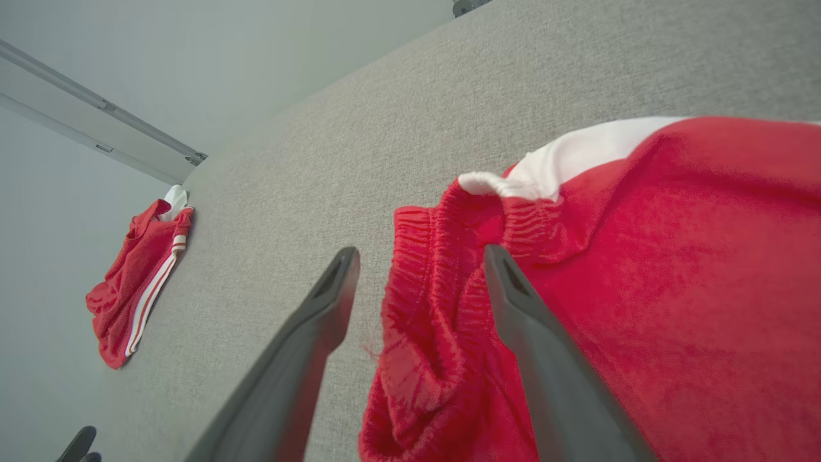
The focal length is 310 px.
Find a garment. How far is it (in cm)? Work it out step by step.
Position in the image: (120, 297)
Edges: (98, 348), (168, 203)
Apparent size = sqrt((168 - 98)^2 + (348 - 203)^2) = 161 px
Real size: about 20.4 cm
Depth = focal length * real size / apparent size = 310 * 20.4 / 161 = 39.3 cm
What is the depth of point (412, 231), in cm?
15.5
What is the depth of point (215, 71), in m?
0.662
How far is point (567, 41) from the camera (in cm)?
18.5
